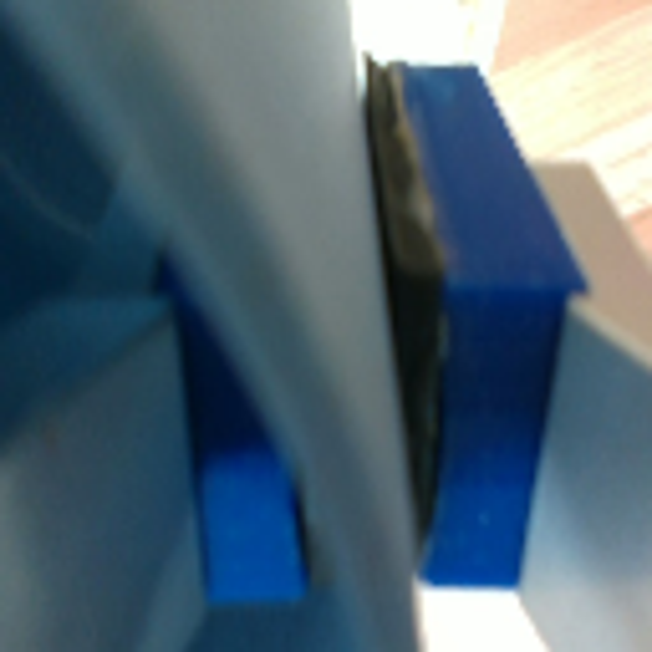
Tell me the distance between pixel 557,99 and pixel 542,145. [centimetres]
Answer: About 1.6 cm, straight-line.
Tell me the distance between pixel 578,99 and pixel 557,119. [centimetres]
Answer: About 1.0 cm, straight-line.
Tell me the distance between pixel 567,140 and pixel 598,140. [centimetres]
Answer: About 1.4 cm, straight-line.
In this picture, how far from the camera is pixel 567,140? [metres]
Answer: 0.288 m from the camera.
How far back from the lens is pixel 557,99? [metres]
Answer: Somewhere near 0.280 m.
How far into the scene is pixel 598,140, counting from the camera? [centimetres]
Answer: Its depth is about 28.9 cm.
